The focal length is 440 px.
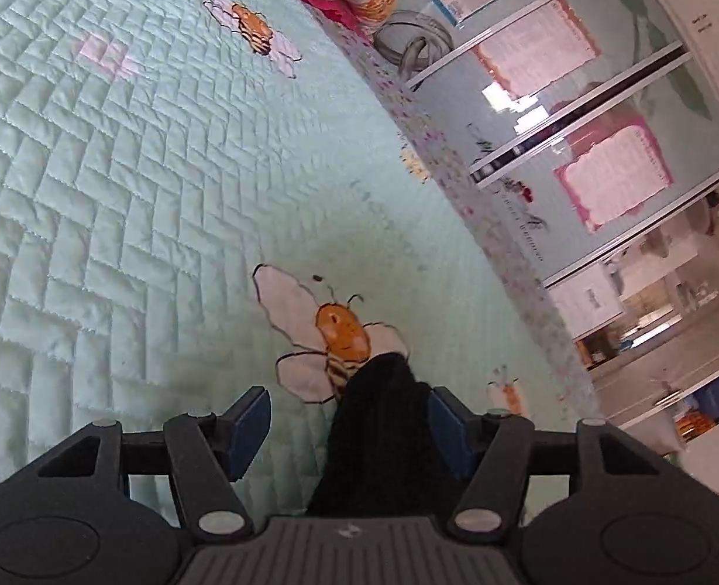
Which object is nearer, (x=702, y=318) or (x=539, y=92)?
(x=539, y=92)

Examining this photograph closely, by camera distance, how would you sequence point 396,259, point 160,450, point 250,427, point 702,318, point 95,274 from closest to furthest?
point 160,450, point 250,427, point 95,274, point 396,259, point 702,318

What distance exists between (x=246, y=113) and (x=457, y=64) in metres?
2.160

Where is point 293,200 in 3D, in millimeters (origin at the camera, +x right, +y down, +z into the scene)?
(-50, -70, 322)

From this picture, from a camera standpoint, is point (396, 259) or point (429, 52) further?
point (429, 52)

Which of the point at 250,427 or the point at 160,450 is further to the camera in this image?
the point at 250,427

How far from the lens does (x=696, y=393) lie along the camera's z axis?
87.03 inches

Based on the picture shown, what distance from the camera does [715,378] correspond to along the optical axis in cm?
210.2

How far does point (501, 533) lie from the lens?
5.6 cm

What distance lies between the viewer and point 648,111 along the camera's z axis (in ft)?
6.056

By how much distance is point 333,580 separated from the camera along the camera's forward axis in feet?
0.156

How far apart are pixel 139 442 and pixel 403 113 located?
1.065 meters

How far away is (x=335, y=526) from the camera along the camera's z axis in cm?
5.8

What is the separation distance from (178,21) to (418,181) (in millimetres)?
462

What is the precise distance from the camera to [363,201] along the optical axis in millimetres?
441

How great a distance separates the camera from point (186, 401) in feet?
0.526

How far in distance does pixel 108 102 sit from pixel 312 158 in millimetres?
217

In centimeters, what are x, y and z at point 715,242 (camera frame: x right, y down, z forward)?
(258.7, -35.3, 235.2)

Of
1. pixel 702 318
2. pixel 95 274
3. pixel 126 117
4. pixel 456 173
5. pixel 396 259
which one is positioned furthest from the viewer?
pixel 702 318

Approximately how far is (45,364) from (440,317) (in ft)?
1.276

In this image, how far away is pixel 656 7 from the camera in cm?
159.4

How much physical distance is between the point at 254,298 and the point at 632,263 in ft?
9.937

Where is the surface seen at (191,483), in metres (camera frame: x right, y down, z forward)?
(-0.029, 0.034, 0.067)
